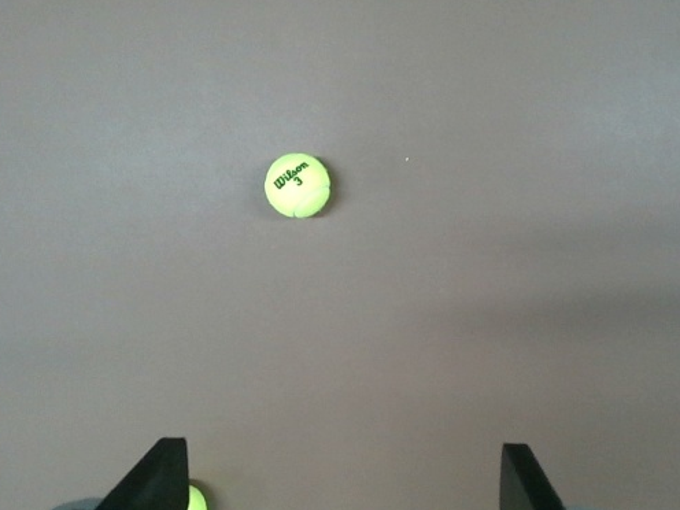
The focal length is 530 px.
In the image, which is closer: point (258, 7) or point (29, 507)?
point (258, 7)

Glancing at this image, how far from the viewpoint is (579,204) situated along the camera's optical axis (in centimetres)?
58.7

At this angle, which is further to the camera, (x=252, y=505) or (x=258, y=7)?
(x=252, y=505)

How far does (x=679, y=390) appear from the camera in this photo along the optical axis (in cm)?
60.0

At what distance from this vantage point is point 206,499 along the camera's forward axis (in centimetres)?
67.2

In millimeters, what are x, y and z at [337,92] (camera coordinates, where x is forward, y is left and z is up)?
(598, 2, 180)

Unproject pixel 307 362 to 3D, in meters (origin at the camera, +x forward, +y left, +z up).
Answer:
(0.638, 0.038, -0.129)

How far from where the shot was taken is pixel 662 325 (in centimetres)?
59.4

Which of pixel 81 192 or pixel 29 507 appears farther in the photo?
pixel 29 507

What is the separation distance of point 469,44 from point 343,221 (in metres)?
0.239

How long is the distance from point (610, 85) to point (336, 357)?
438 millimetres

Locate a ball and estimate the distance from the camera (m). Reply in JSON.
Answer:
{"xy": [298, 185], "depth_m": 0.553}

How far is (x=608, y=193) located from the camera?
583 mm

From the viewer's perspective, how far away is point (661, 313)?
592 mm

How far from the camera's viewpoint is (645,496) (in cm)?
61.9

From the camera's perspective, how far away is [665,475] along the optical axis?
0.613 meters

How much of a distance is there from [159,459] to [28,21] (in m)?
0.645

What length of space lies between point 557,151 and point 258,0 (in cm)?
37.0
